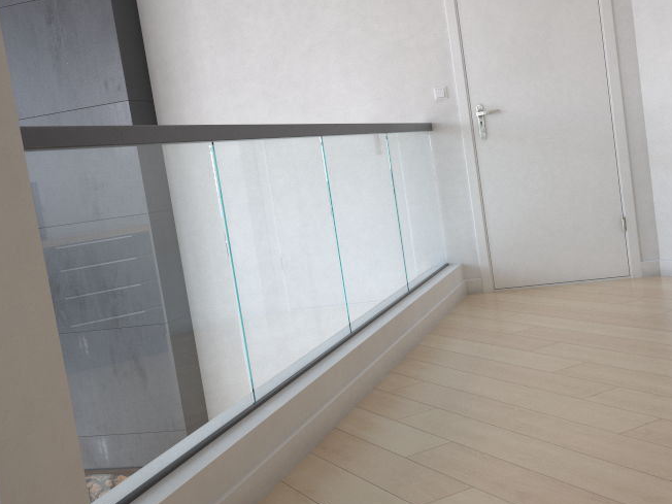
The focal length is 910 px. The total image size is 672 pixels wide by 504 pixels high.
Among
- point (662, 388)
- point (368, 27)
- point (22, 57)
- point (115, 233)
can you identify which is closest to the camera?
point (115, 233)

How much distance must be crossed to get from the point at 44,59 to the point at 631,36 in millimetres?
3723

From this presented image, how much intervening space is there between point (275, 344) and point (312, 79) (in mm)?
3099

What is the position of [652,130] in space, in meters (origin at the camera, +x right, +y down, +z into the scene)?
(1.84, -0.71, 5.23)

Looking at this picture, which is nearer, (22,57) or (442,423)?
(442,423)

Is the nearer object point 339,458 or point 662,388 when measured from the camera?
point 339,458

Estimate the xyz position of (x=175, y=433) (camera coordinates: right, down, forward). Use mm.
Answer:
(-426, 484, 2460)

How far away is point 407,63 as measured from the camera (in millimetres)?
5679

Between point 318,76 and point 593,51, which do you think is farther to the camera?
point 318,76

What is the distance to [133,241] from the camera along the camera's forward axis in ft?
7.78

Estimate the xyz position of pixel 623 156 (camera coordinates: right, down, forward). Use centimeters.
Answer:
(170, -57, 533)

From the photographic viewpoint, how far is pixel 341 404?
337cm

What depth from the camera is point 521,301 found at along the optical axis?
17.1 ft

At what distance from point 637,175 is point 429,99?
53.0 inches

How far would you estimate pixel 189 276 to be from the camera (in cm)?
262

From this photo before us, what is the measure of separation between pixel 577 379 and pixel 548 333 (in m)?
0.88

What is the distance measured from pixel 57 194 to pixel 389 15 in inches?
155

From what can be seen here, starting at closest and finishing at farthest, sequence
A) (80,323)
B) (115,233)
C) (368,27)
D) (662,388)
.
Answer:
(80,323)
(115,233)
(662,388)
(368,27)

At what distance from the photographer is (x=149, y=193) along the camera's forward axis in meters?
2.48

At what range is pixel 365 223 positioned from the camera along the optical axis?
424 centimetres

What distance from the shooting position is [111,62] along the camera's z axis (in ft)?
19.6

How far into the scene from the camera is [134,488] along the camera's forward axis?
2252mm

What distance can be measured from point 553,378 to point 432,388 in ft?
1.57
